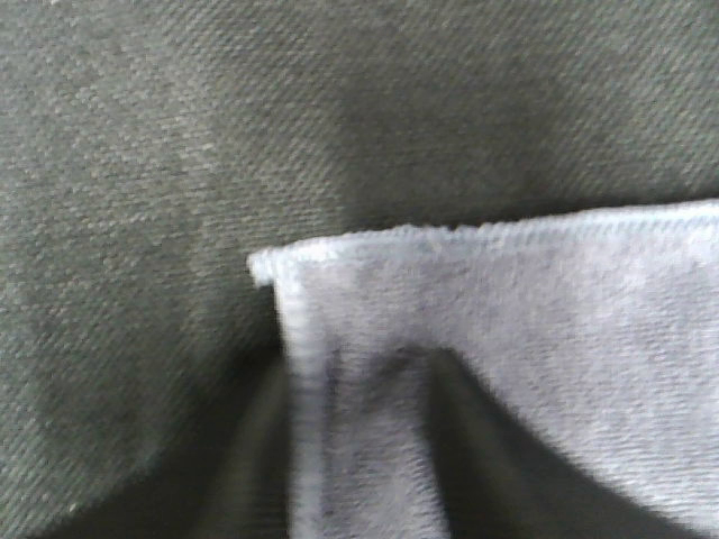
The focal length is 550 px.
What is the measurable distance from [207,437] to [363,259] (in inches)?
2.11

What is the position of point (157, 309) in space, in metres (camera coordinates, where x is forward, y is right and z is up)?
(0.125, -0.045, -0.014)

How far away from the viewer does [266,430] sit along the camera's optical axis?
0.085 metres

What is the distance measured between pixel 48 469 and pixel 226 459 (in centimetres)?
7.3

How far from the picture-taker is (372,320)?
124 millimetres

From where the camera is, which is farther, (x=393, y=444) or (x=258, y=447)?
(x=393, y=444)

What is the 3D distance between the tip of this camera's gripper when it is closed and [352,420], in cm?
0.8

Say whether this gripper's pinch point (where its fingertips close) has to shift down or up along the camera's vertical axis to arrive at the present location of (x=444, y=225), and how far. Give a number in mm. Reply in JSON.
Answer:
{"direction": "up", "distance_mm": 36}

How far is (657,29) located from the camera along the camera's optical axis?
0.412ft

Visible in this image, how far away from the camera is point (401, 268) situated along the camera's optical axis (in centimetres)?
12.4

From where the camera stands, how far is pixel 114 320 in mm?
125

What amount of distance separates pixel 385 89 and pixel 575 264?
58 millimetres

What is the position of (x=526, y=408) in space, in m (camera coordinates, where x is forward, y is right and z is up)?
(0.123, 0.037, -0.036)

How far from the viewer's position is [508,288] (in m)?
0.124

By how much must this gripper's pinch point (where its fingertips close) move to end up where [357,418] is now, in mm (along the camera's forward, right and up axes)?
(2, 0, -7)

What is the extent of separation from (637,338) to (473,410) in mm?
55

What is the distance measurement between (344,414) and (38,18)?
0.367 feet

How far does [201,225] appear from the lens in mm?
125

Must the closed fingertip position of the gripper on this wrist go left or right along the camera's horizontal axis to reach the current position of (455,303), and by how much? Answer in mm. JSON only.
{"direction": "right", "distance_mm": 22}

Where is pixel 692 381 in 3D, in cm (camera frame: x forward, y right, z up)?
(12.4, 7.4, -3.0)

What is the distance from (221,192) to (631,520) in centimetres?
9.7

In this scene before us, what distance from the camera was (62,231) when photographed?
0.126 metres

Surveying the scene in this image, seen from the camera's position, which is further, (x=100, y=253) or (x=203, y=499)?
(x=100, y=253)

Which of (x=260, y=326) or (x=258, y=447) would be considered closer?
(x=258, y=447)

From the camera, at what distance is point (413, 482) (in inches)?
4.85
